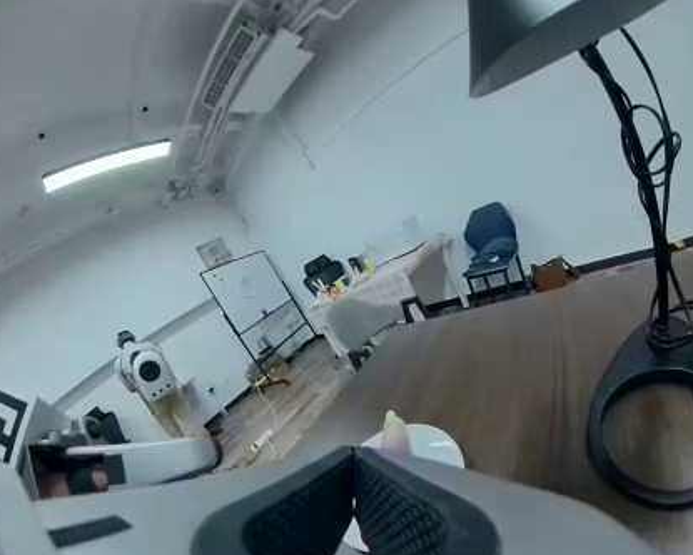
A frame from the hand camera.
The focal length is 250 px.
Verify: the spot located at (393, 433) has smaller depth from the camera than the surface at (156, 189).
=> yes
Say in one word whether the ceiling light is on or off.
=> on
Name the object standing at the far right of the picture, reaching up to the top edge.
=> a desk lamp
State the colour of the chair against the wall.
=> dark blue
